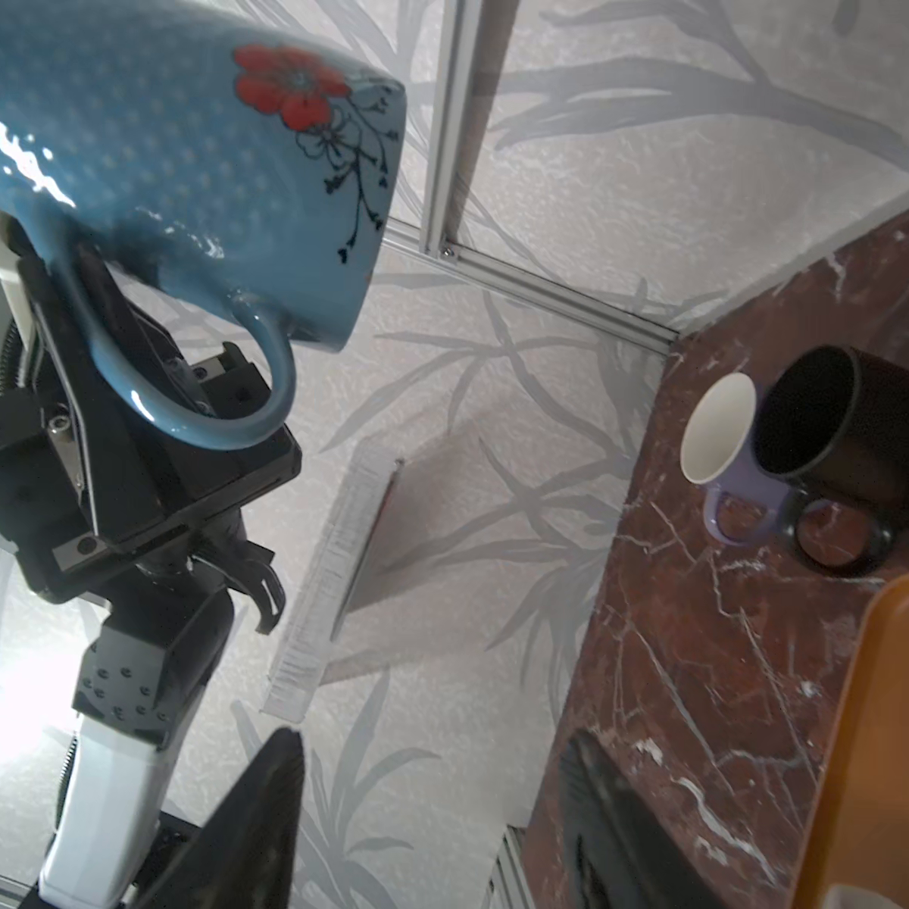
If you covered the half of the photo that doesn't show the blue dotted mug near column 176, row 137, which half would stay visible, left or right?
Left

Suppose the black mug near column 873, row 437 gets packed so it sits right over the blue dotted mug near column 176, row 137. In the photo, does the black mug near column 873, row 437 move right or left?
Left

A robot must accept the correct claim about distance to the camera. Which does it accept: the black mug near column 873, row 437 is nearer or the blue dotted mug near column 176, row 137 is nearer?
The blue dotted mug is nearer

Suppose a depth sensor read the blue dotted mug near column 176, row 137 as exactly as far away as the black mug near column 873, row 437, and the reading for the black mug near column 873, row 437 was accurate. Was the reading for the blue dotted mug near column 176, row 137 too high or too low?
Too high

